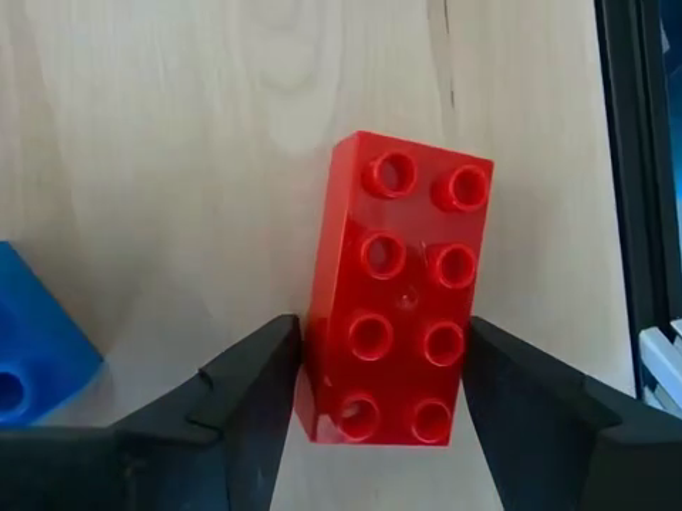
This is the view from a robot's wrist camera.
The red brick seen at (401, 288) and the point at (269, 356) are 3cm apart.
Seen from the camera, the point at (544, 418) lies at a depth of 7cm.
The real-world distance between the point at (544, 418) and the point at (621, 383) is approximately 7cm.
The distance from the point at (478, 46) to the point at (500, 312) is 6cm.
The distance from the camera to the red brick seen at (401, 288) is 9cm.
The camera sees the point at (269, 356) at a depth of 8cm.
